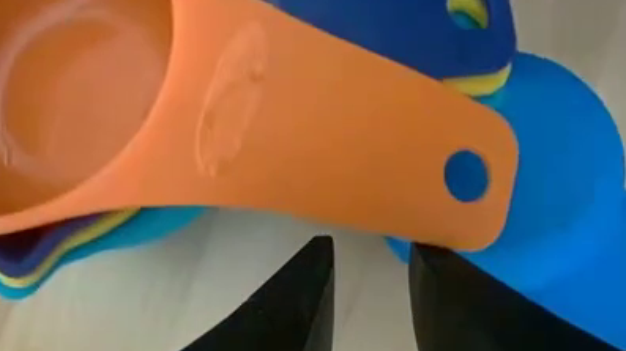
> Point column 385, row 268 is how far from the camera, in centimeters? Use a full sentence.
Point column 385, row 268 is at a depth of 15.0 cm.
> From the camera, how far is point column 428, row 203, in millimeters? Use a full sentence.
From the lens, point column 428, row 203 is about 100 mm away.
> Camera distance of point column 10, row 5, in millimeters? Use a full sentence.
Point column 10, row 5 is at a depth of 101 mm.
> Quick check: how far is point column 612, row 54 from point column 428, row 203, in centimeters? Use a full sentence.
The estimated distance from point column 428, row 203 to point column 612, row 54 is 9.9 cm.
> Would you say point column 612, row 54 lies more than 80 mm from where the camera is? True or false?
true
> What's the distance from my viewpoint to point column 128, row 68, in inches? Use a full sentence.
From the viewpoint of this photo, point column 128, row 68 is 4.2 in away.
